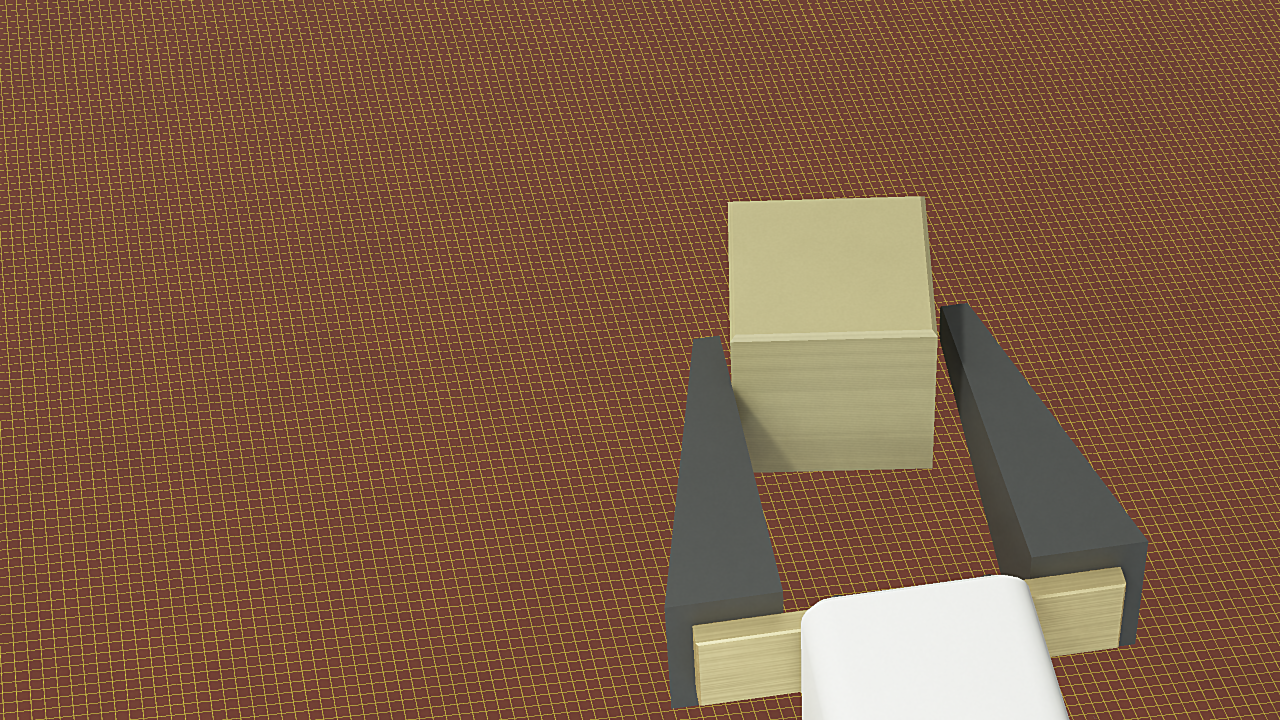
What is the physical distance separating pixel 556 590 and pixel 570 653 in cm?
6.1

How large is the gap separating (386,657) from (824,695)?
1307 millimetres

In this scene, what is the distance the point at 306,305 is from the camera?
7.048 ft

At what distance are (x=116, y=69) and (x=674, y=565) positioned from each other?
182.8 cm

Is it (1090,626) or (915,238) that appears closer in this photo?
(1090,626)

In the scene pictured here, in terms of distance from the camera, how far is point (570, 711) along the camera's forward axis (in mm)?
1849

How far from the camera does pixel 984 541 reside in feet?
6.572

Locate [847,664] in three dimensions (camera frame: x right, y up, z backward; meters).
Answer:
(0.045, -0.066, -0.592)

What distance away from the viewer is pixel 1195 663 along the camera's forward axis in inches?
75.80

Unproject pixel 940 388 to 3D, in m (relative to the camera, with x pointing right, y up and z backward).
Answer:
(0.233, -0.022, -2.129)

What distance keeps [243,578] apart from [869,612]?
1.362 metres

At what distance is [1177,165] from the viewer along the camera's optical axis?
2.376 m

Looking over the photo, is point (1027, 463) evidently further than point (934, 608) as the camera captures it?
Yes

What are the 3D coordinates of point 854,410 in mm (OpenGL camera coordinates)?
(53, -13, -679)

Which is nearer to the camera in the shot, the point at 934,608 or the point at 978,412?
the point at 934,608

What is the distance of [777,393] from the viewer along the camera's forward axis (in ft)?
2.215

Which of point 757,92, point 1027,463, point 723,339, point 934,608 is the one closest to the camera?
point 934,608

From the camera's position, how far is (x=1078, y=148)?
2384 mm

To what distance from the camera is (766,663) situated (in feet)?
2.042

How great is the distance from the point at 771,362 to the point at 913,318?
0.118 ft

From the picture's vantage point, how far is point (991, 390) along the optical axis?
66.5 cm

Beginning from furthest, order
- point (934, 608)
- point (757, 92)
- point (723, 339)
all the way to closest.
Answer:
point (757, 92)
point (723, 339)
point (934, 608)

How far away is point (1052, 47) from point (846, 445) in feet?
6.122
